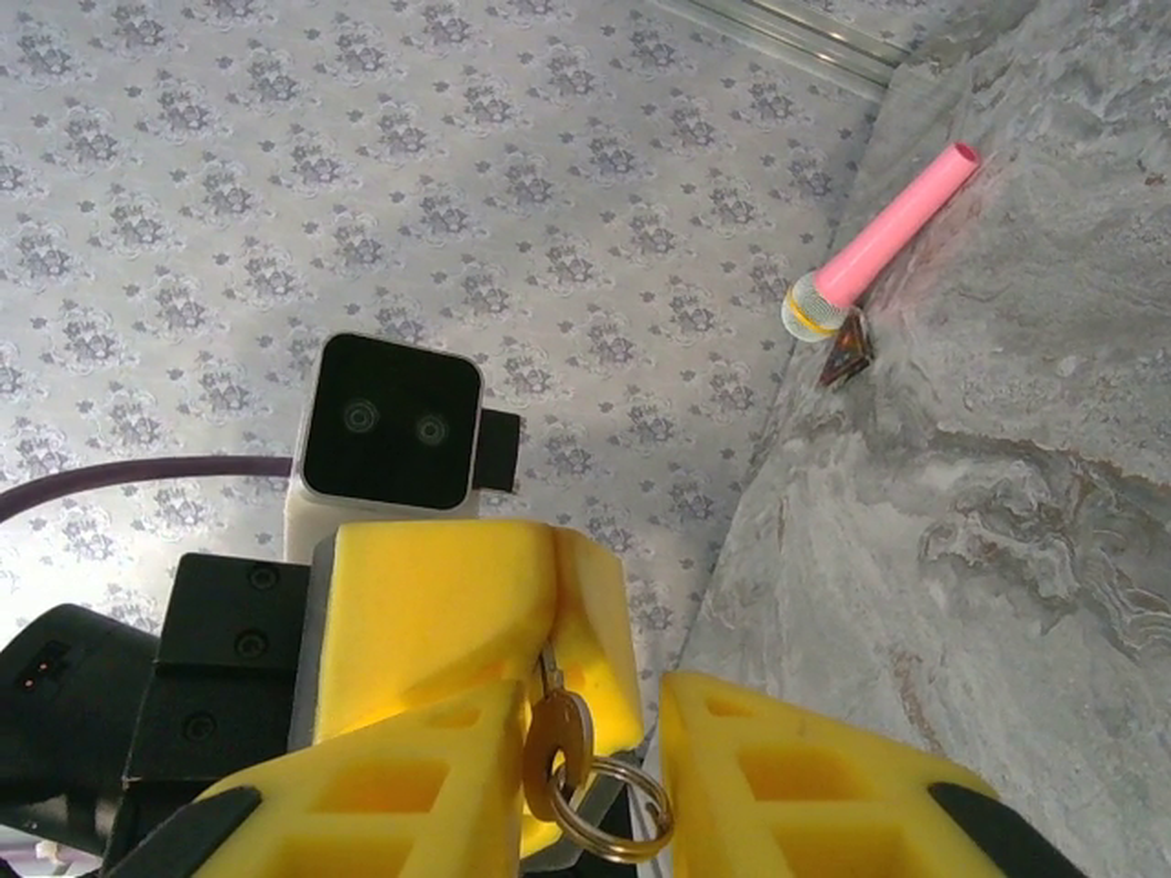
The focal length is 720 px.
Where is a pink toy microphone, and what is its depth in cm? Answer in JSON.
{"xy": [818, 300], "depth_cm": 53.6}
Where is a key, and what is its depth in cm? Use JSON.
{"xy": [562, 727], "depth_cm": 8.9}
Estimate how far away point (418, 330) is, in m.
0.680
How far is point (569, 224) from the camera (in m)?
0.695
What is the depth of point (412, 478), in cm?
18.0
